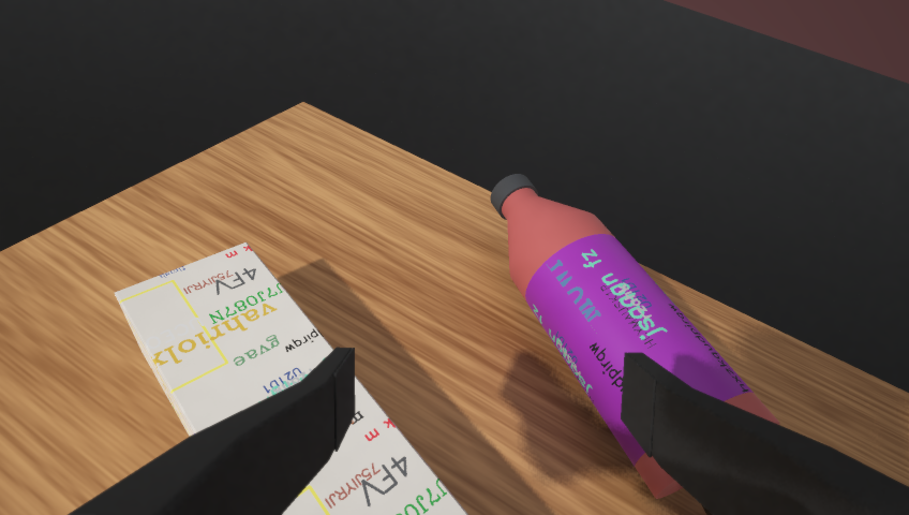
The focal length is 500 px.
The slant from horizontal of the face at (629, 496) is 0°.
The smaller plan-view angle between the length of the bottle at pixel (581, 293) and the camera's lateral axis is 66°.
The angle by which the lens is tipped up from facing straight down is 46°.
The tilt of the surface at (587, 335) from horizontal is 65°.
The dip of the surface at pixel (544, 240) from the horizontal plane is 45°.
